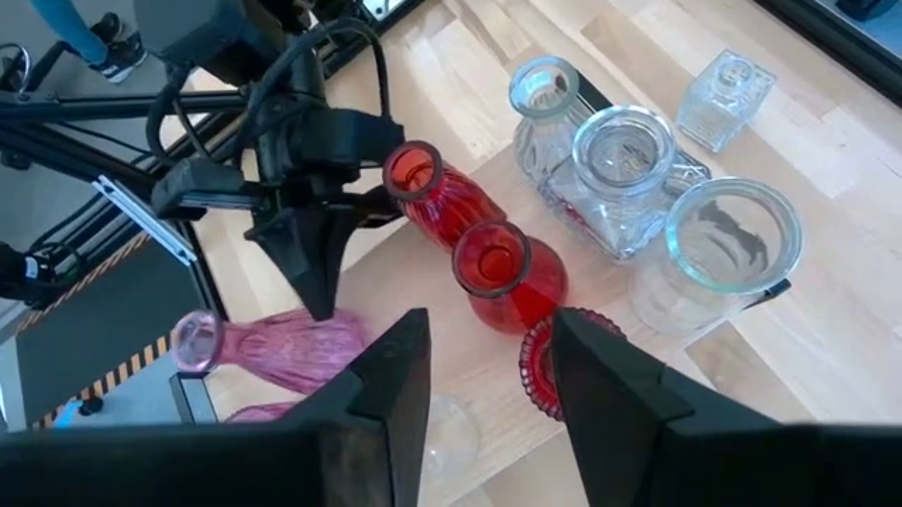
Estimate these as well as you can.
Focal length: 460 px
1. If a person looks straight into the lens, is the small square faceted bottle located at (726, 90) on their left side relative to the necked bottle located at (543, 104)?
yes
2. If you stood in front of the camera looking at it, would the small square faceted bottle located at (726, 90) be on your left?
yes
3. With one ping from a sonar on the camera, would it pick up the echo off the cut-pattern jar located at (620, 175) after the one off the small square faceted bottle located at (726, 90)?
no
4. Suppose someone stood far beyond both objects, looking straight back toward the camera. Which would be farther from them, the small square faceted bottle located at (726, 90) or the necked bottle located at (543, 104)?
the necked bottle
